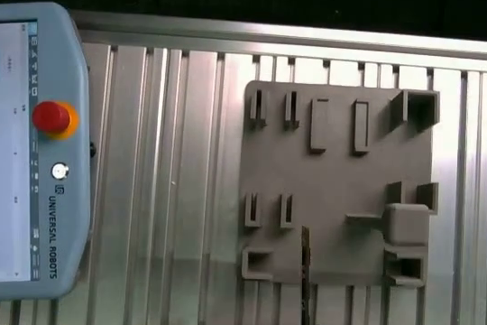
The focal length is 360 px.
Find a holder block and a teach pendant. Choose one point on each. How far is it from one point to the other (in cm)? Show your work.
Holder block: at (338, 179), depth ≈ 38.8 cm
Teach pendant: at (32, 152), depth ≈ 34.9 cm
Difference across the image ≈ 30.9 cm
Depth difference = 38.8 − 34.9 = 3.9 cm
Straight-line distance = √(difference across the image² + depth difference²) = √(30.9² + 3.9²) = 31.1 cm
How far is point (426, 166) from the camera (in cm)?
39.2
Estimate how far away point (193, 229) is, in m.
0.388
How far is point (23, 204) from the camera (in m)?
0.348
